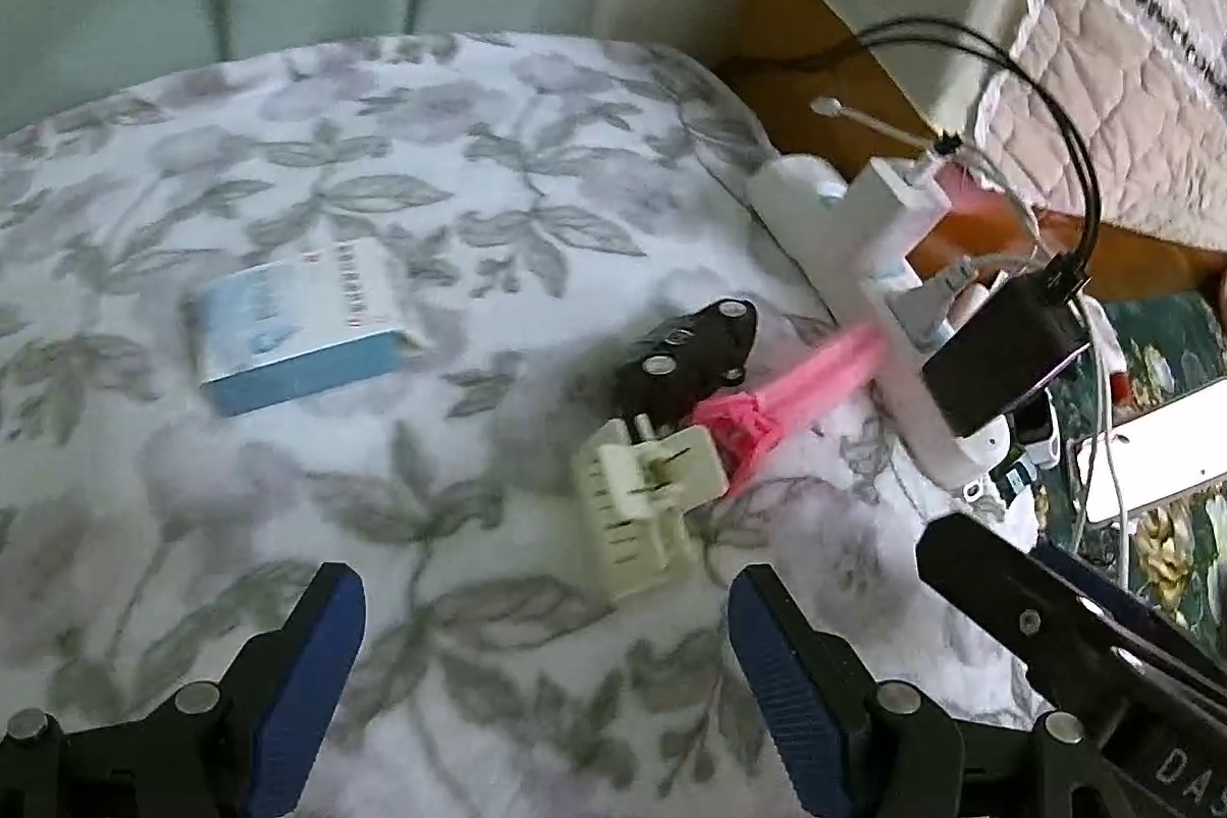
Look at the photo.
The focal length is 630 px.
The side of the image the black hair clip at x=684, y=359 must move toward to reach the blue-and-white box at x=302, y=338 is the left.
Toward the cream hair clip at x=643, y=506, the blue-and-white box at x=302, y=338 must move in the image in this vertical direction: down.
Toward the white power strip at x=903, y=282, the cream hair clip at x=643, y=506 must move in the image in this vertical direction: up.
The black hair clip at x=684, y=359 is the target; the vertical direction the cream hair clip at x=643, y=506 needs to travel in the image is up.
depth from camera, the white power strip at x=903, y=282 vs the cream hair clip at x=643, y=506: farther
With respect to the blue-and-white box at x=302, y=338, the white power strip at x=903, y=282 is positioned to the right in the frame.
